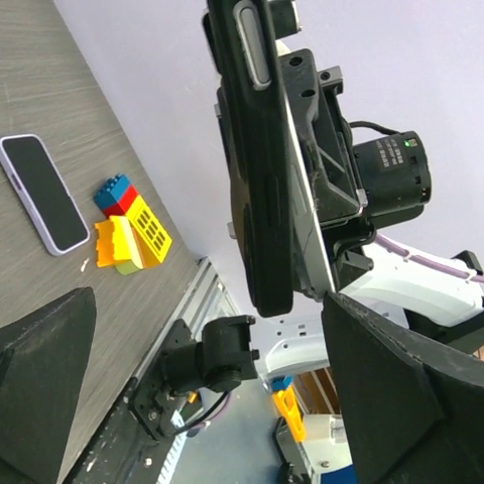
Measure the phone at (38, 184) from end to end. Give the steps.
True size ≈ 15.3 cm
Edges: (12, 135), (73, 249)
Size in pixels = √((73 - 12)² + (249 - 135)²) = 129 px
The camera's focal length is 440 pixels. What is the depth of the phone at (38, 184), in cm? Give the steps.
Distance = focal length · true size / size in pixels = 440 · 15.3 / 129 = 52.2 cm
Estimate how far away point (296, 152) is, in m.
0.120
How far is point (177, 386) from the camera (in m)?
0.609
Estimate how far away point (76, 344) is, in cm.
12.5
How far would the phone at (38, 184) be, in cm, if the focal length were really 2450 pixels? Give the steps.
Distance = focal length · true size / size in pixels = 2450 · 15.3 / 129 = 290.6 cm
